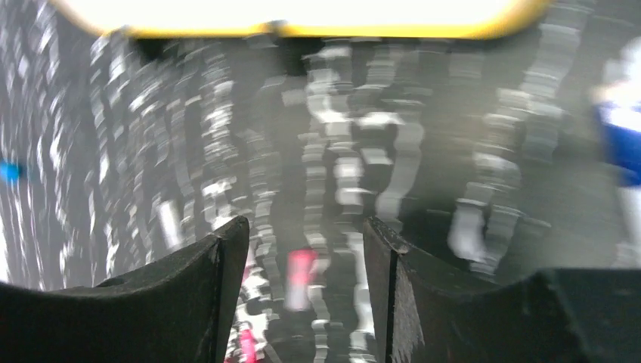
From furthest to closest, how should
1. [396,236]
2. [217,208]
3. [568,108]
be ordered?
[217,208] > [568,108] > [396,236]

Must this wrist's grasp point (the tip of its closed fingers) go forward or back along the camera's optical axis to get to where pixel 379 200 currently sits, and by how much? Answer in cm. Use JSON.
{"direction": "forward", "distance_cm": 4.0}

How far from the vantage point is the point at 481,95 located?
156 mm

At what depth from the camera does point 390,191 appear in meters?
0.185

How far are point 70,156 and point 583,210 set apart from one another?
0.499 m

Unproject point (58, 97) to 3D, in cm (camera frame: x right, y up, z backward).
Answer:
(-32.7, 10.8, -40.3)

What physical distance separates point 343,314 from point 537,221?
0.123 metres

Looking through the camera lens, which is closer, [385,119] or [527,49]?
[527,49]

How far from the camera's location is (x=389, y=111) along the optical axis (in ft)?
0.593

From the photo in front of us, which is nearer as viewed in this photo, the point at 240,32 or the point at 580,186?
the point at 580,186

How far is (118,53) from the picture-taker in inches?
12.68

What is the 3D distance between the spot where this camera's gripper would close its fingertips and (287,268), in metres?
0.093

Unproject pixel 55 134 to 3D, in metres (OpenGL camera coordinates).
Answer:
(-0.344, 0.066, -0.419)

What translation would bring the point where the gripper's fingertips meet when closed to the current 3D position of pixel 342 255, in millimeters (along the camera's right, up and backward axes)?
(21, -27, -57)

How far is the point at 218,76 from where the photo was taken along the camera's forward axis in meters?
0.249

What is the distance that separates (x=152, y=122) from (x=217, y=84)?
9.4 centimetres

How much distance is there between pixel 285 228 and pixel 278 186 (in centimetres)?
2.9

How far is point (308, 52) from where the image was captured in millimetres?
205

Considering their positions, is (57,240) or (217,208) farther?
(57,240)

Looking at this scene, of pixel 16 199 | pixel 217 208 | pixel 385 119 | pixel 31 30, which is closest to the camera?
pixel 385 119

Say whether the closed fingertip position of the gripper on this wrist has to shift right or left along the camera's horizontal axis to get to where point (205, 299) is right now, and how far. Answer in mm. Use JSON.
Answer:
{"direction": "left", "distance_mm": 25}

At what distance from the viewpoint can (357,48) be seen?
187 mm

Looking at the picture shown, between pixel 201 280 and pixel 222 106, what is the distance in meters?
0.187

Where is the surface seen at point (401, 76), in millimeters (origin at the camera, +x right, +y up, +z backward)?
(43, 58, -176)

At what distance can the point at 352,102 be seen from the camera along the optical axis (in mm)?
192

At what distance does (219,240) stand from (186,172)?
0.630ft

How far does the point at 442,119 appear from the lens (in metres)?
0.166
